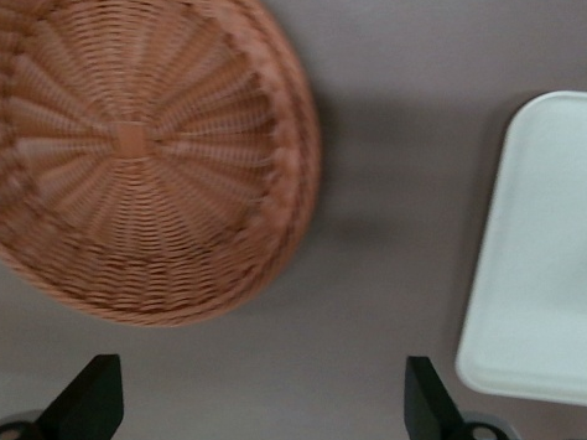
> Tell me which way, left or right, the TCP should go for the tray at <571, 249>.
Right
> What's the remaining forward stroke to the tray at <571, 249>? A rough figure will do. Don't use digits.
Twenty-two centimetres
